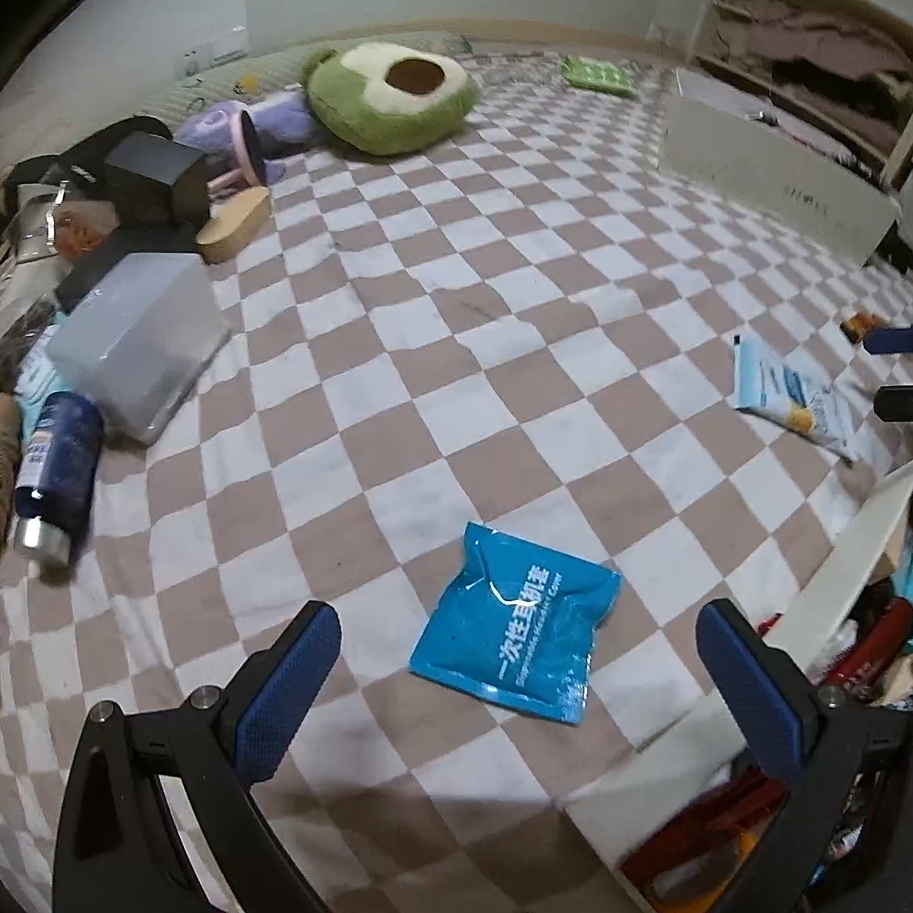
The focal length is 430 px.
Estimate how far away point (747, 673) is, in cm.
7.9
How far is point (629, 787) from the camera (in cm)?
11.7
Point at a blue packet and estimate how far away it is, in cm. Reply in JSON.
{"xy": [510, 629], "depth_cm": 15.1}
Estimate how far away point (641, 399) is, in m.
0.223
